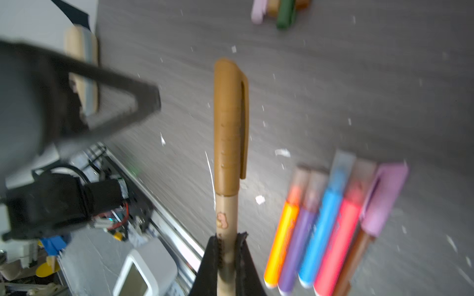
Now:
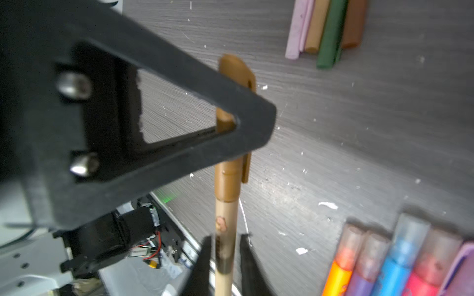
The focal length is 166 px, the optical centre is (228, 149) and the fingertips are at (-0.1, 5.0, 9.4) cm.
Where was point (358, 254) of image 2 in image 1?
[304, 191]
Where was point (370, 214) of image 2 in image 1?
[314, 156]
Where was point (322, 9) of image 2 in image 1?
out of view
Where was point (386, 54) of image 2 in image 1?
[329, 14]
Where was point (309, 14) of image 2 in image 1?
out of view
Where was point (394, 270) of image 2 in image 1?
[330, 198]
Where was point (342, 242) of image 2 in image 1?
[292, 183]
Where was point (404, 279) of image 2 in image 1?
[337, 205]
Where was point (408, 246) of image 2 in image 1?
[341, 176]
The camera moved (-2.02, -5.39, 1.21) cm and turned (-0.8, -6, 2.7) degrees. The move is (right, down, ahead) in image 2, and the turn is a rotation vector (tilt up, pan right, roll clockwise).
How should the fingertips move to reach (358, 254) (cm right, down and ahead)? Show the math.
Same point in image 1: (304, 191)
Lens distortion: small
With the camera's turn undone = (304, 191) rotated by (0.8, 6, -2.7) degrees = (328, 187)
Shift in y = 187 - 254 = -67 px
Pixels from centre = 187 - 149 = 38 px
Depth = (focal length · move down - pixels from centre · move ahead) / shift = (166 · (-5.39) - 38 · 1.21) / (-67) = (-894.74 - 45.98) / (-67) = -940.72 / (-67) = 14.0 cm
Right of the camera ≈ 11.0 cm
Down from the camera ≈ 8.3 cm
Offset = (right, down, depth) - fingertips = (11.0, 8.3, 14.0) - (-0.1, 5.0, 9.4) = (11.1, 3.3, 4.6) cm
Would closing now pinch that exact spot? no
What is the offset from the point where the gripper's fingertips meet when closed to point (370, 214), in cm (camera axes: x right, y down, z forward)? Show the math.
Same point in image 1: (314, 156)
Lens distortion: small
With the camera's turn undone = (314, 156) rotated by (0.8, 6, -2.7) degrees = (338, 149)
Shift in y = 149 - 214 = -65 px
Pixels from centre = 149 - 149 = 0 px
Depth = (focal length · move down - pixels from centre · move ahead) / shift = (166 · (-5.39) - 0 · 1.21) / (-65) = (-894.74 - 0) / (-65) = -894.74 / (-65) = 13.8 cm
Right of the camera ≈ 11.9 cm
Down from the camera ≈ 5.0 cm
Offset = (right, down, depth) - fingertips = (11.9, 5.0, 13.8) - (-0.1, 5.0, 9.4) = (12.0, 0.0, 4.4) cm
Would closing now pinch that exact spot? no
